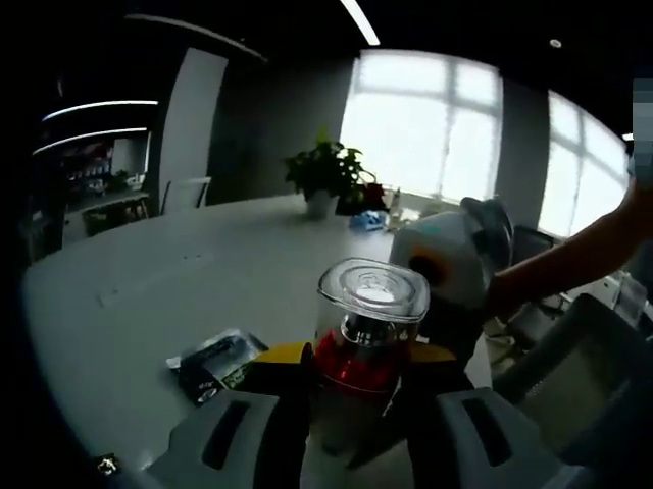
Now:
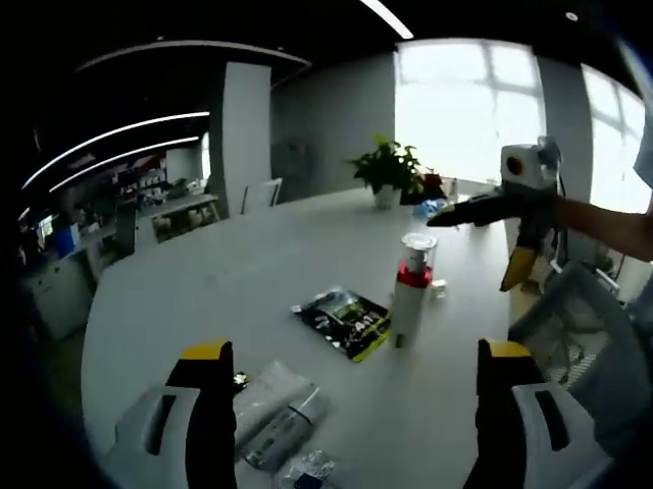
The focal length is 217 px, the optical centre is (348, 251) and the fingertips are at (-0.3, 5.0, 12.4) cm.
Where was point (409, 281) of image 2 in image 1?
[347, 379]
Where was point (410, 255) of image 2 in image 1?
[344, 319]
